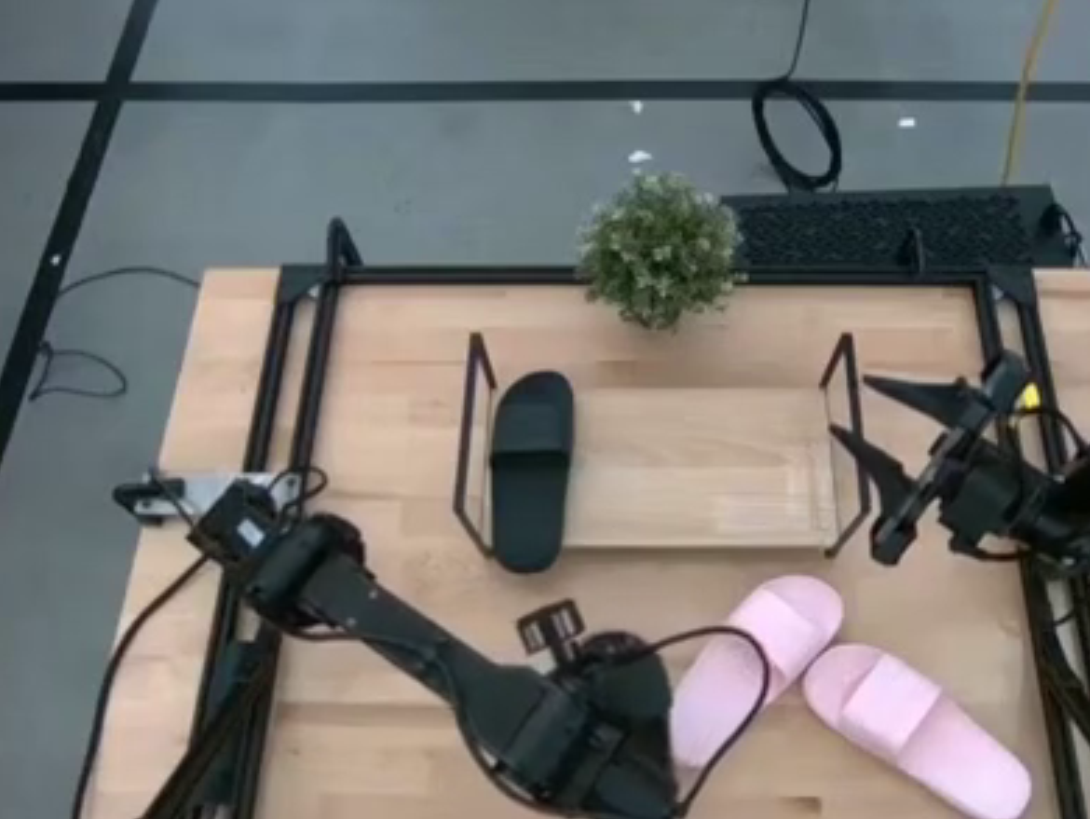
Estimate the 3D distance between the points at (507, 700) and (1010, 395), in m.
0.404
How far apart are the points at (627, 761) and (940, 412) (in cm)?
34.4
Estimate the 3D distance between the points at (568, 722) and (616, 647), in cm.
13.2
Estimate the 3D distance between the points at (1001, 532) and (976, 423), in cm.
8.3
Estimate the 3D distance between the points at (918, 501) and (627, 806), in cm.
30.8
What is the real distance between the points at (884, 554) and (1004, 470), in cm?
10.9
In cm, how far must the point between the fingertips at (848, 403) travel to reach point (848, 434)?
2.3
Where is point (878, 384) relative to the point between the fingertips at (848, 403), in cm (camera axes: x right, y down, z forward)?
1.9, -1.4, -1.5
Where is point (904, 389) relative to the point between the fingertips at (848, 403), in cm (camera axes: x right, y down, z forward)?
3.6, -1.0, -2.0
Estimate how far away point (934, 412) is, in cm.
64.3
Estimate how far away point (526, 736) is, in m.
0.593
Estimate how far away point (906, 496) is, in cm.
65.0
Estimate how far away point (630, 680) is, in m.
0.734
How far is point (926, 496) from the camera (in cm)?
66.2
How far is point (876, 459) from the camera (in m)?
0.664
